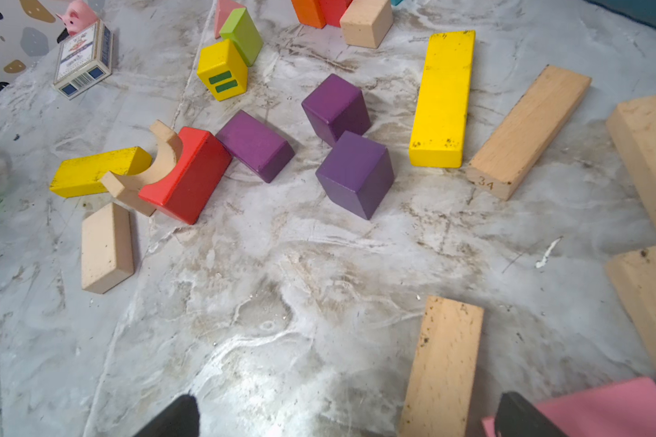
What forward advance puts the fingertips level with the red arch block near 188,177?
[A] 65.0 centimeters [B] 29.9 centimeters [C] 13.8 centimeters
C
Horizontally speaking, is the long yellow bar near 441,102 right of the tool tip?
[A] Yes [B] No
A
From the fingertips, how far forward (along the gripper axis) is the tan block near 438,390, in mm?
23 millimeters
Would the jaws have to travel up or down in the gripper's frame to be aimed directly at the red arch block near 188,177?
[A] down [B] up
B
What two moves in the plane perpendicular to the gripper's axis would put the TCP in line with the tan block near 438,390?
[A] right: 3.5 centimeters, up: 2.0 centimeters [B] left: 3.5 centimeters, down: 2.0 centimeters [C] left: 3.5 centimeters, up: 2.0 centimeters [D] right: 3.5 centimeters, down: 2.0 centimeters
D
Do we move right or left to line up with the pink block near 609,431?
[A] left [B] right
B
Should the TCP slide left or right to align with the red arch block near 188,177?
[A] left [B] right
A
